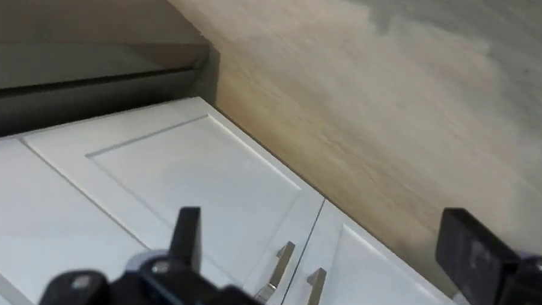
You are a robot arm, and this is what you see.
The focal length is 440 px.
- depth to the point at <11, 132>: 0.544m
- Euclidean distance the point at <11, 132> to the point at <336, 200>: 0.720m
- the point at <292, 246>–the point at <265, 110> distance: 0.456m
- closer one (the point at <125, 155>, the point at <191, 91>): the point at <125, 155>
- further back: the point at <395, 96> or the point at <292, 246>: the point at <395, 96>
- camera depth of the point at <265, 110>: 1.046m
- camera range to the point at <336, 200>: 1.057m
